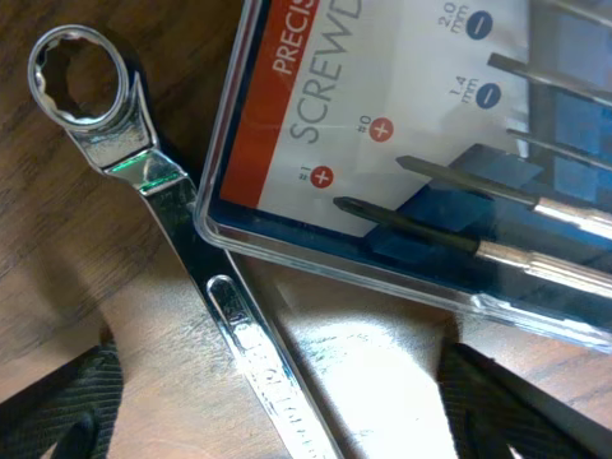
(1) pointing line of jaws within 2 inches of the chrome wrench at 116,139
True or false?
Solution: false
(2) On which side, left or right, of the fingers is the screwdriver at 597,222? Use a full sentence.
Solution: To bring the tool in line with the screwdriver at 597,222, nudge it right.
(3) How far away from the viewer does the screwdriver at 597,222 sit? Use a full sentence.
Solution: Seen from the camera, the screwdriver at 597,222 lies at a depth of 3.1 inches.
